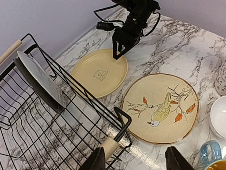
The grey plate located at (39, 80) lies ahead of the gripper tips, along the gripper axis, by 19.0 centimeters.
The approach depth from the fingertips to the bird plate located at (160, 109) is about 24.4 centimeters.
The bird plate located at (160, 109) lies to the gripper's right.
